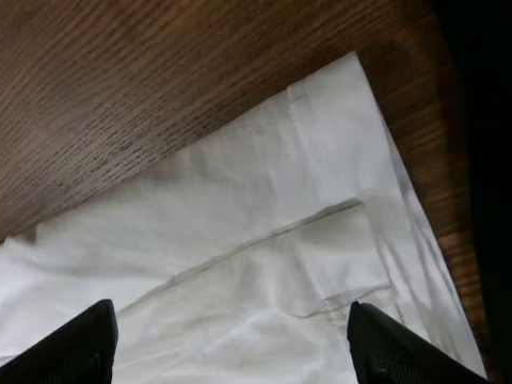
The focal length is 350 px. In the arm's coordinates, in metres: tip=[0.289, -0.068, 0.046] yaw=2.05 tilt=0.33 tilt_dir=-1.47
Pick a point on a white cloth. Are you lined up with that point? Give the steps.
White cloth: at (268, 229)
Where the gripper would land: (277, 242)
Offset right in the image ≈ -0.004 m
Offset up in the image ≈ 0.005 m
Image right, in the arm's axes = (cos(yaw), sin(yaw)) = (cos(2.05), sin(2.05)) = (-0.461, 0.887)
Image up, in the arm's axes = (-sin(yaw), cos(yaw)) = (-0.887, -0.461)
Move = offset right · image right + offset up · image up = -0.004 · (-0.461, 0.887) + 0.005 · (-0.887, -0.461) = (-0.003, -0.006) m
Target = tip + move = (0.289, -0.068) + (-0.003, -0.006) = (0.286, -0.074) m
Distance to move = √((-0.003)² + (-0.006)²) = 0.007 m
Lined up (within 0.02 m)? 0.007 < 0.02, so yes
